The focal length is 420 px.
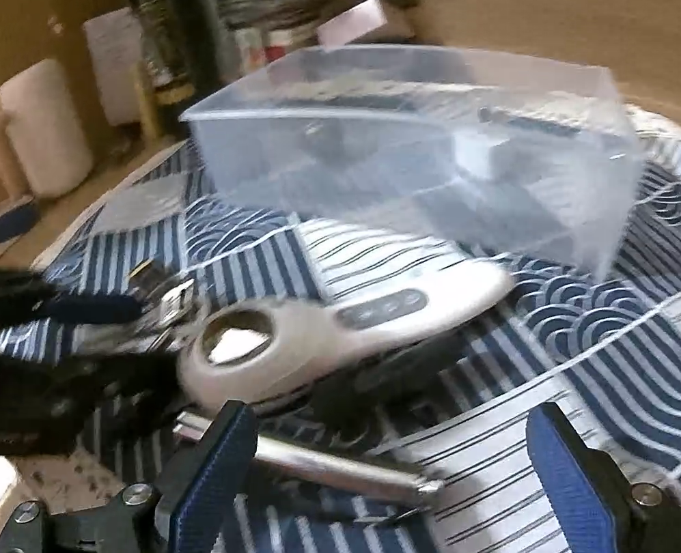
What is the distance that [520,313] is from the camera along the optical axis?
0.597 ft

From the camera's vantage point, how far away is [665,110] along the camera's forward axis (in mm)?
303

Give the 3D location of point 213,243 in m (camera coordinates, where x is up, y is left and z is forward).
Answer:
(0.021, 0.080, 0.257)

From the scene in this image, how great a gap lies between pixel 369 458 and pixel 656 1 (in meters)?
0.435

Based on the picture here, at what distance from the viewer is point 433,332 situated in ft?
0.553

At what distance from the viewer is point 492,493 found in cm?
12.4

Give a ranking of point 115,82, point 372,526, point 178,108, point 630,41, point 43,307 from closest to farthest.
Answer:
1. point 372,526
2. point 43,307
3. point 630,41
4. point 178,108
5. point 115,82

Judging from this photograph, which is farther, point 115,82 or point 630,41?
point 115,82

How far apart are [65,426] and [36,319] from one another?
0.093 metres

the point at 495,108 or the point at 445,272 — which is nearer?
the point at 445,272

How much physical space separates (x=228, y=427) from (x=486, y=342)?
12.0 centimetres

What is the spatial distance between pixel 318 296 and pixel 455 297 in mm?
69

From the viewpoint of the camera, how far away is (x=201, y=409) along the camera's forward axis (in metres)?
0.155

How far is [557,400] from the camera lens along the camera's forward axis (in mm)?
147

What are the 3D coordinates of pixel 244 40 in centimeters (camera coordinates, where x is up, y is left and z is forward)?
(24.2, 10.4, 37.9)

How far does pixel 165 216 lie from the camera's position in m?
0.291

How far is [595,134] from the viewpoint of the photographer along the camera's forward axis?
0.815 feet

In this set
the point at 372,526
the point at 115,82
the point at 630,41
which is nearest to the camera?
the point at 372,526

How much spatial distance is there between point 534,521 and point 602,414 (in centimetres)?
5.5

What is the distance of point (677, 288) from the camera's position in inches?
6.89

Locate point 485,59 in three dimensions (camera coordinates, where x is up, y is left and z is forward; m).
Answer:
(0.169, -0.106, 0.280)

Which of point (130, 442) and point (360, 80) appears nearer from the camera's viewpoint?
point (130, 442)

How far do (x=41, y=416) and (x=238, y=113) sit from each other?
7.11 inches
